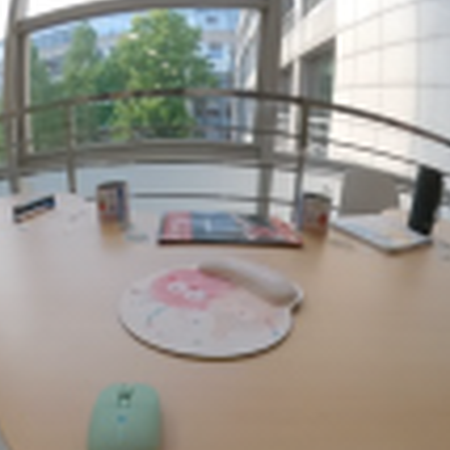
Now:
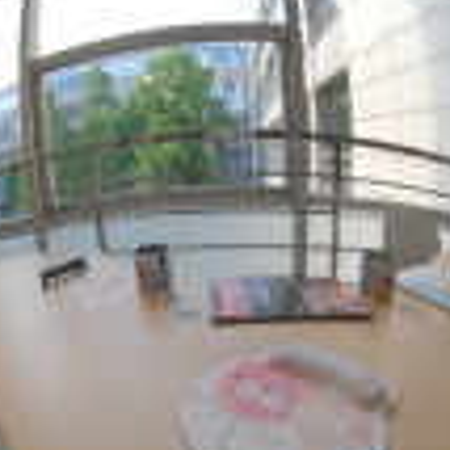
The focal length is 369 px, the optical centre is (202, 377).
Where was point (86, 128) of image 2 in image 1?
[66, 82]
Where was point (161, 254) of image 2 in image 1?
[120, 190]
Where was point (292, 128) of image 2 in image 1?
[263, 89]
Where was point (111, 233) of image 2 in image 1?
[81, 179]
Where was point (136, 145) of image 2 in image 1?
[115, 99]
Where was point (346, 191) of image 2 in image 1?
[317, 152]
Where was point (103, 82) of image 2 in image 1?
[87, 38]
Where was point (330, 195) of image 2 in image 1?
[295, 154]
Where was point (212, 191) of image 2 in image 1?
[182, 144]
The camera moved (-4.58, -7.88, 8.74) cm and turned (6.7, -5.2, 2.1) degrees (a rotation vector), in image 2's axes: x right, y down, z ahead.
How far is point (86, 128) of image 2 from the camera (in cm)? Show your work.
Match in image 1: (66, 82)
Lens distortion: too large to triangulate
Estimated depth ≈ 168.7 cm
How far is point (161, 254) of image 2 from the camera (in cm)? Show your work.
Match in image 1: (120, 190)
Lens distortion: too large to triangulate
Estimated depth ≈ 67.4 cm
